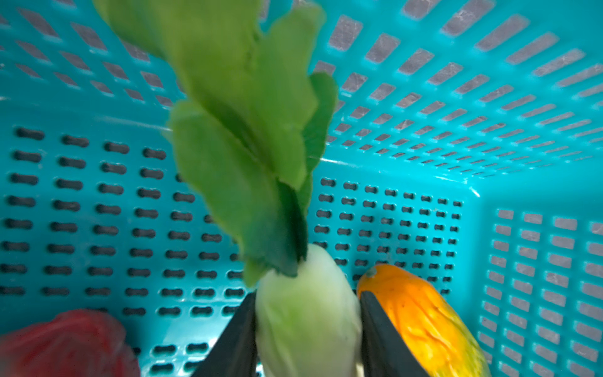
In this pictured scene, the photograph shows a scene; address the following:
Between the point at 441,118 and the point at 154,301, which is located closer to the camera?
the point at 441,118

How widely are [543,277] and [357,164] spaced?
13.5 cm

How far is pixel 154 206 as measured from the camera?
102mm

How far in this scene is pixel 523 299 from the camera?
0.453 ft

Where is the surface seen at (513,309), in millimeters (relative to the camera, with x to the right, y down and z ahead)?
(140, 78, 142)

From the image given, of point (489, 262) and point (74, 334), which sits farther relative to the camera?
point (489, 262)

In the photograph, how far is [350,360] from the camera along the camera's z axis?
72mm

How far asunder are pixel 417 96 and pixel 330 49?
39 millimetres

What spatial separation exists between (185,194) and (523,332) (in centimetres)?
22.1

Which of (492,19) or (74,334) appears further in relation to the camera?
(74,334)

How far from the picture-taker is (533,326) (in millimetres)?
134

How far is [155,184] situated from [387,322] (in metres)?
0.114

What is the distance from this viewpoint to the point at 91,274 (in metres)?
0.097

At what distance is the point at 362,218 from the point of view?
139 millimetres

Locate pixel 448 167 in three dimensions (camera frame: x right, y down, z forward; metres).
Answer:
(0.091, -0.011, 0.134)

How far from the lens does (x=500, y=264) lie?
0.153 metres

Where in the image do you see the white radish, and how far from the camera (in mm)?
(307, 330), 71 mm

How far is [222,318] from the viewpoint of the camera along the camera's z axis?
114 millimetres
